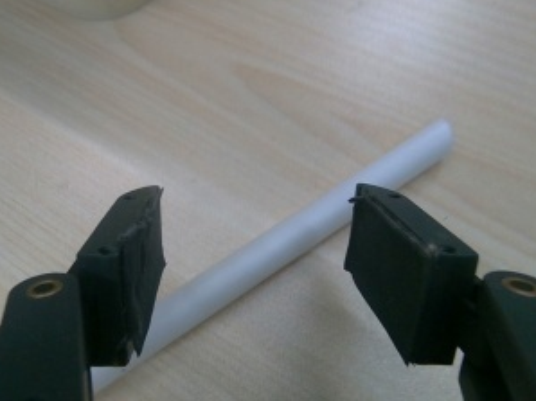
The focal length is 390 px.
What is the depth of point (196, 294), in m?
0.119
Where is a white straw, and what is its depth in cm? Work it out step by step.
Location: (292, 238)
Edge pixels: (259, 238), (279, 268)
Apparent size = sqrt((279 - 259)^2 + (268 - 238)^2) = 36 px
Actual size ≈ 1.1 cm
Distance from the camera = focal length * actual size / apparent size = 390 * 1.1 / 36 = 11.9 cm
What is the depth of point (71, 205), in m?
0.140
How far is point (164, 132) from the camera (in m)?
0.153
